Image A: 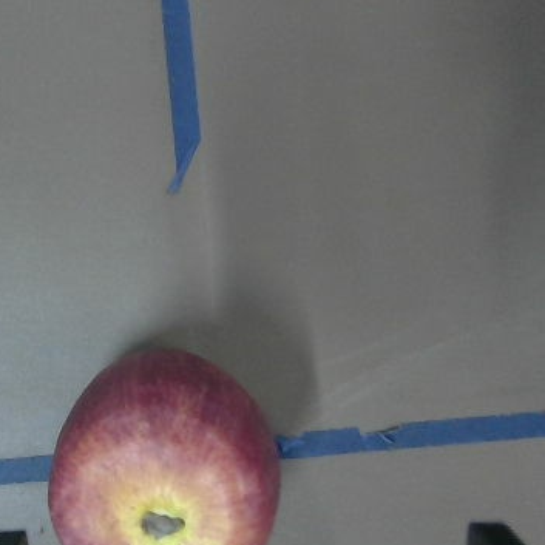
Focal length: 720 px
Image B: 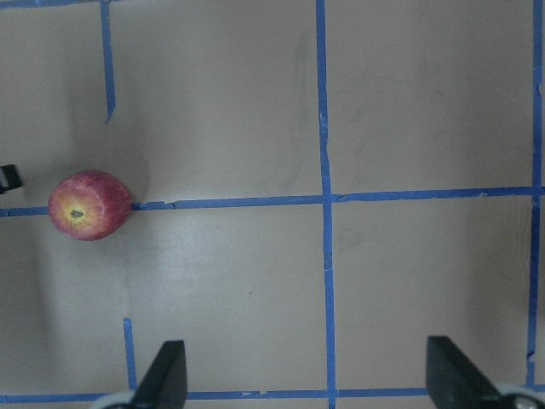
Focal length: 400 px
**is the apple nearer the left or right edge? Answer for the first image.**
left

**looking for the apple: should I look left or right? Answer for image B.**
left

